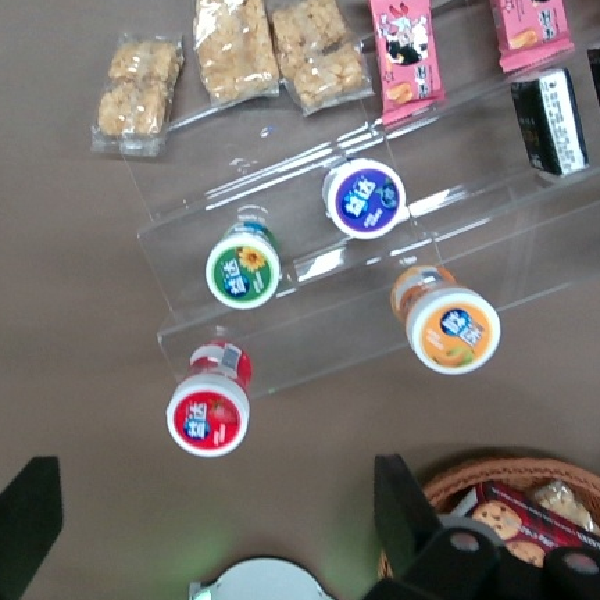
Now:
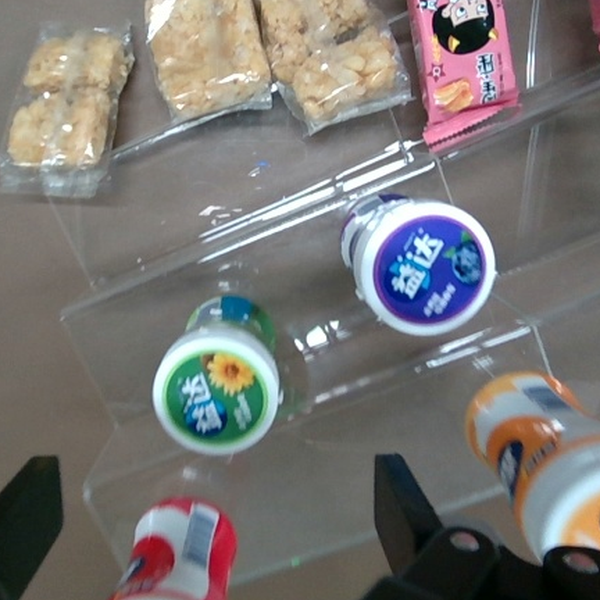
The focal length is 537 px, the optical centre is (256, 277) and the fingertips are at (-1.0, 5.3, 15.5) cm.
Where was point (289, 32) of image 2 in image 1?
[292, 45]
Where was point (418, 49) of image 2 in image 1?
[378, 60]
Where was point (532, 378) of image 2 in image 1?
[429, 267]
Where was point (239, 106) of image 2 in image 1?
[257, 95]
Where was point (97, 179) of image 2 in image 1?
[159, 143]
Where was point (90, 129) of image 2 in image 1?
[155, 109]
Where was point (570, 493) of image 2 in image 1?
[425, 310]
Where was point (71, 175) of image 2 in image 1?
[141, 140]
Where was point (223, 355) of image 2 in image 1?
[248, 248]
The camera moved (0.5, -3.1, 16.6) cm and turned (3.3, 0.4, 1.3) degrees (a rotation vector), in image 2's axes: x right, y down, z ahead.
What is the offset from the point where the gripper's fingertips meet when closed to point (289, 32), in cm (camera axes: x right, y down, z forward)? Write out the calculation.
Same point in image 1: (292, 45)
Lens distortion: small
With the camera's turn undone = (292, 45) rotated by (-3.3, -0.4, -1.3) degrees = (283, 80)
Parallax in y = 80 - 32 = 48 px
Pixels from centre = 80 - 277 = -197 px
Depth = (focal length * move down - pixels from centre * move ahead) / parallax = (537 * (-3.1) - (-197) * 16.6) / 48 = (-1664.7 - (-3270.2)) / 48 = 1605.5 / 48 = 33.4 cm
Right of the camera = (x - centre x) * depth / focal length = (289 - 256) * 33.4 / 537 = 2.1 cm
Down from the camera = (y - centre y) * depth / focal length = (32 - 277) * 33.4 / 537 = -15.2 cm
From the fingertips = (right, down, depth) - fingertips = (2.1, -15.2, 33.4) - (-1.0, 5.3, 15.5) = (3.1, -20.5, 17.9) cm
Is that point where the fingertips would close? no
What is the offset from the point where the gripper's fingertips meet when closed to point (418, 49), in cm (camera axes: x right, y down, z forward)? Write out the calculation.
Same point in image 1: (378, 60)
Lens distortion: small
With the camera's turn undone = (378, 60) rotated by (-3.3, -0.4, -1.3) degrees = (367, 93)
Parallax in x = 367 - 418 = -51 px
Pixels from centre = 367 - 256 = 111 px
Depth = (focal length * move right - pixels from centre * move ahead) / parallax = (537 * 0.5 - 111 * 16.6) / (-51) = (268.5 - 1842.6) / (-51) = -1574.1 / (-51) = 30.9 cm
Right of the camera: about 9.4 cm
Down from the camera: about -13.2 cm
From the fingertips = (right, down, depth) - fingertips = (9.4, -13.2, 30.9) - (-1.0, 5.3, 15.5) = (10.4, -18.5, 15.4) cm
Is that point where the fingertips would close? no
